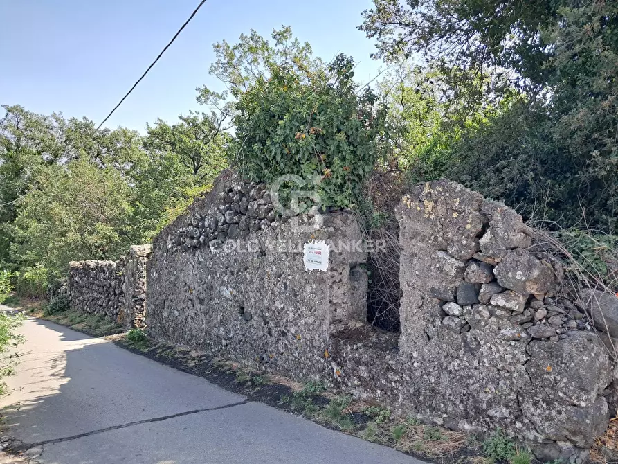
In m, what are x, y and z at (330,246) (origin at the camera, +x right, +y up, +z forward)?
(0.28, -0.20, 6.10)

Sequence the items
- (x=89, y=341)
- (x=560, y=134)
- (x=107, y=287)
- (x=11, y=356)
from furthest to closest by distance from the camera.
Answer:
(x=107, y=287) > (x=89, y=341) > (x=11, y=356) > (x=560, y=134)

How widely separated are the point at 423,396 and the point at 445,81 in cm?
618

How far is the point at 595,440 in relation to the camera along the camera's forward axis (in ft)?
12.5

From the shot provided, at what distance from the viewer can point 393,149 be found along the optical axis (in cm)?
698

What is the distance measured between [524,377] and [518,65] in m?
5.40

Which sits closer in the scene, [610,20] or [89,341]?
[610,20]

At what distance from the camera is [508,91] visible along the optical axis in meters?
7.88

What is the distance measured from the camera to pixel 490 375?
4.28 metres

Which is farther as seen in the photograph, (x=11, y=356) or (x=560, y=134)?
(x=11, y=356)

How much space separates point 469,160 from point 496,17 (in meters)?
2.54

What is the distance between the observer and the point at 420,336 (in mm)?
4863

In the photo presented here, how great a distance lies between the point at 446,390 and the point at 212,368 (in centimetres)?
442

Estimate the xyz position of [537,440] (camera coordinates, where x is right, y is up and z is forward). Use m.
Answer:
(1.97, -1.79, 3.96)

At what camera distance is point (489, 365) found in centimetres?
429

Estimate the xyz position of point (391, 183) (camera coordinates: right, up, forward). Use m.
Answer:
(1.17, 0.68, 6.53)

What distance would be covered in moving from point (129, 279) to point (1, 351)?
6.52m

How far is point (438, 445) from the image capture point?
4.34 metres

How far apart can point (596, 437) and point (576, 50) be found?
414 cm

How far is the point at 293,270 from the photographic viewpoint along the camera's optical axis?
6.62 m

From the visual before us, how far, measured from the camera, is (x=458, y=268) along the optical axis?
4.59 meters

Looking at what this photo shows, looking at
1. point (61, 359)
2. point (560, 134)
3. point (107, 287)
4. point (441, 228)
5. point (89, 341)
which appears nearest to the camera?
point (441, 228)

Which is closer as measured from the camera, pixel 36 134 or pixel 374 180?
pixel 374 180
